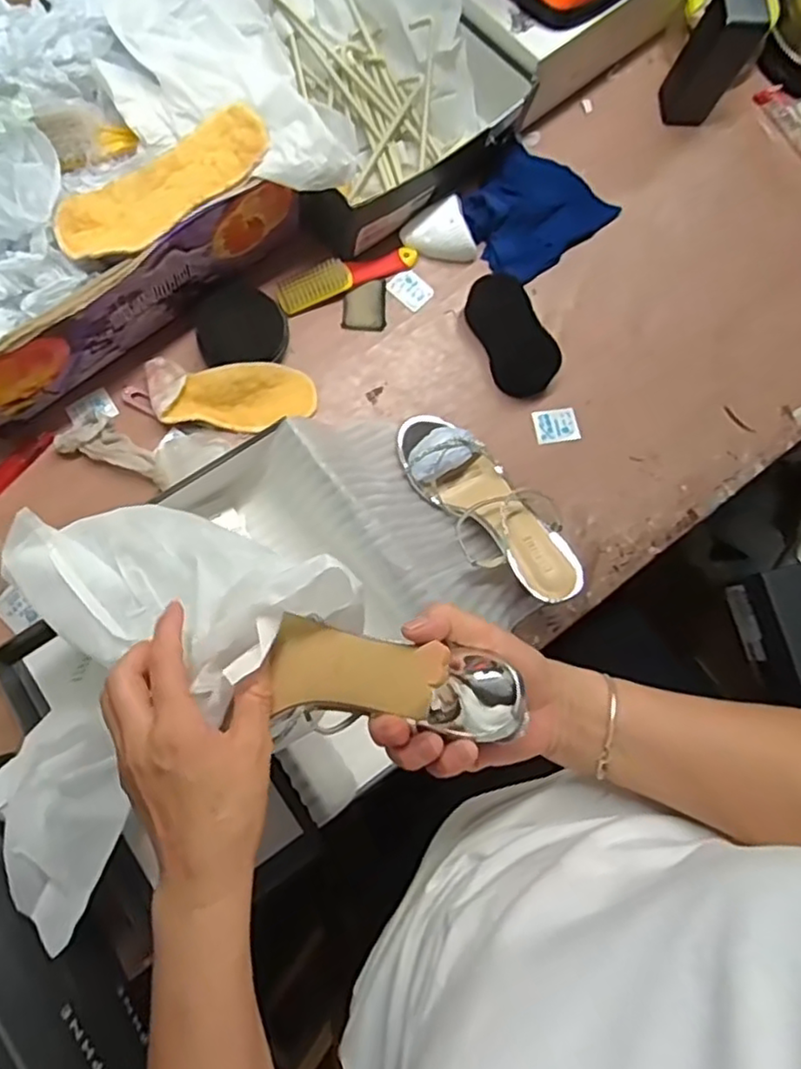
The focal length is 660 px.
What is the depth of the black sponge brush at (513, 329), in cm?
69.6
